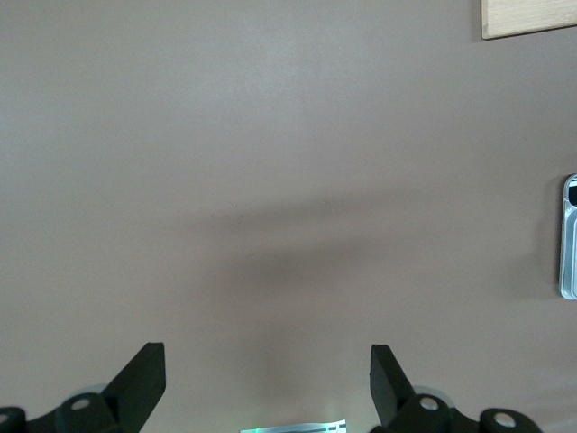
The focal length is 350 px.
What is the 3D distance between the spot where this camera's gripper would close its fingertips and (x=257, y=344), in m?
0.450

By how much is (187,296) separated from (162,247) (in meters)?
0.089

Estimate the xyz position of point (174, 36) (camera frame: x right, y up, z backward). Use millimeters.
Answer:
(-157, 246, -465)

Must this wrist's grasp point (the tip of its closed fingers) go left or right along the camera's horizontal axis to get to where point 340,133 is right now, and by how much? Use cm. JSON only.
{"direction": "right", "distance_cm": 8.0}

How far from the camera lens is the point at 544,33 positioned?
0.466 m

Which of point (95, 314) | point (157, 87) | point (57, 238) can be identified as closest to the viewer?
point (157, 87)

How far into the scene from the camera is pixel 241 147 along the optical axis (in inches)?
19.80

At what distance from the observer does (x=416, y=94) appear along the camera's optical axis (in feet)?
1.591

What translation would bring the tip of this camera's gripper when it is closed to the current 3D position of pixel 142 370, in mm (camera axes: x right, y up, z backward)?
(-45, 7, 36)

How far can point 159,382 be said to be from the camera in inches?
5.71

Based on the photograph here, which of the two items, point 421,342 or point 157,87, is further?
point 421,342

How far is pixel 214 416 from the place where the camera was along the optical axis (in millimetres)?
626

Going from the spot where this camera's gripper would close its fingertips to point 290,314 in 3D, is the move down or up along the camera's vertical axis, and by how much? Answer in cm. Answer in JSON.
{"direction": "down", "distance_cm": 9.2}

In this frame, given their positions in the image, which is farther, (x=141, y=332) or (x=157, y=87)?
(x=141, y=332)

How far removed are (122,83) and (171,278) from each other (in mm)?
295

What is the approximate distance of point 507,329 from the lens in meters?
0.582

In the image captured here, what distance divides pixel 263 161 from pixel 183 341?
331 mm

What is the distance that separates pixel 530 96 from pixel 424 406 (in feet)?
1.760

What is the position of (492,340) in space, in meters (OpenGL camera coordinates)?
(0.341, -0.204, -0.587)

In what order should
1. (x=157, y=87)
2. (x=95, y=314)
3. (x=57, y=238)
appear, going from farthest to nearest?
(x=95, y=314), (x=57, y=238), (x=157, y=87)

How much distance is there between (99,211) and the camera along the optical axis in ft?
1.728

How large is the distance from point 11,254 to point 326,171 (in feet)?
1.669

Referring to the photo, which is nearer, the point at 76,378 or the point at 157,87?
the point at 157,87

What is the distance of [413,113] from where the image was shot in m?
0.491

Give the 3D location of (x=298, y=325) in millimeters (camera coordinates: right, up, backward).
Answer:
(12, -173, -578)

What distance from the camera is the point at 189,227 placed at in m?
0.534

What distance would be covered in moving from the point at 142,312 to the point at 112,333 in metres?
0.068
